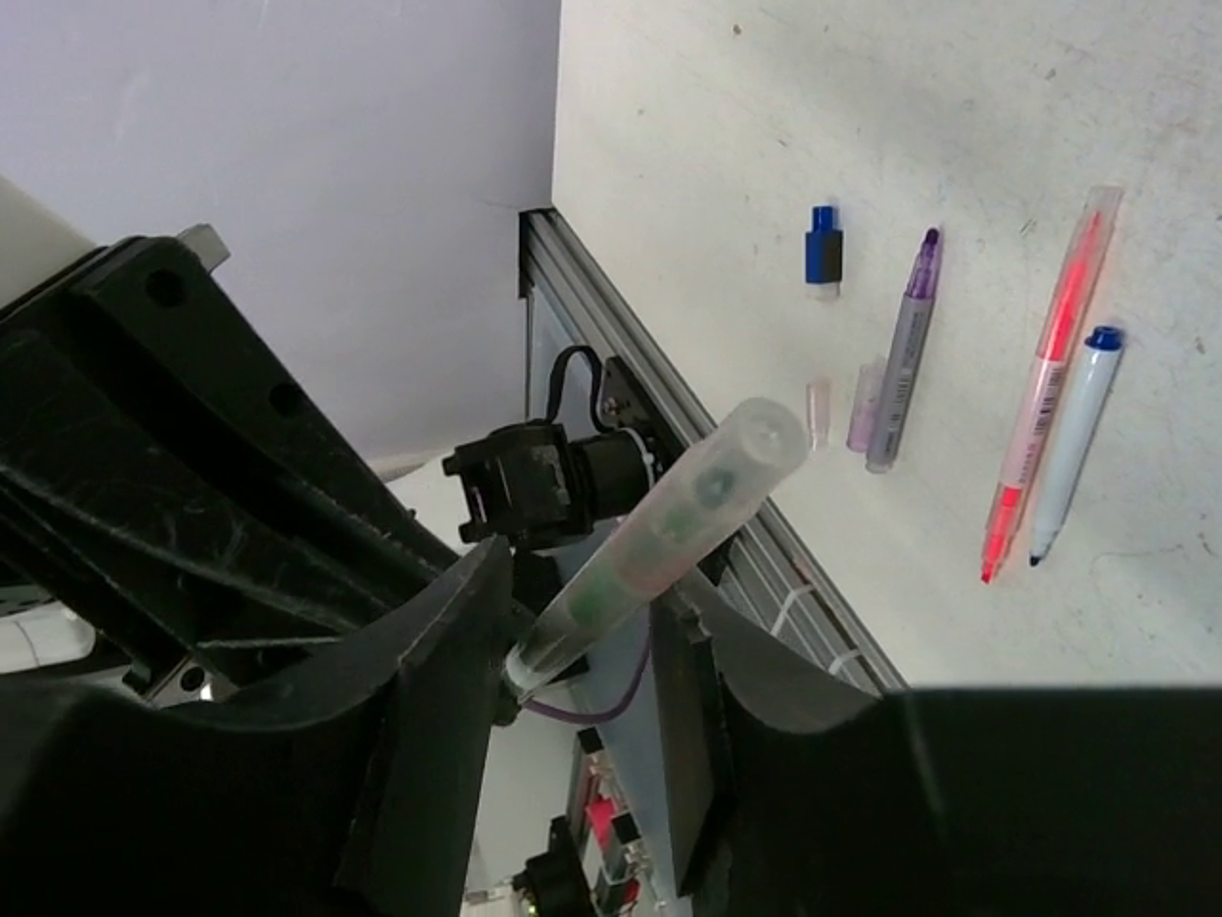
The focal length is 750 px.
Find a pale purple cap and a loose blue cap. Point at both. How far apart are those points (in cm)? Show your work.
Pale purple cap: pixel (863, 405), depth ≈ 33.1 cm
Loose blue cap: pixel (823, 251), depth ≈ 32.9 cm
Difference across the image ≈ 7.0 cm
Depth difference = 33.1 - 32.9 = 0.2 cm
Total distance = sqrt(difference across the image^2 + depth difference^2) = sqrt(7.0^2 + 0.2^2) = 7.0 cm
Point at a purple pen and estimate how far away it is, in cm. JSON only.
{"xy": [902, 354], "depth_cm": 29.9}
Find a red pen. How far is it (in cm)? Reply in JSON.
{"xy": [1047, 404], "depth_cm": 24.6}
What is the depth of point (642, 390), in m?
0.569
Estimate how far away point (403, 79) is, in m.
0.609
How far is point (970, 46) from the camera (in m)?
0.252
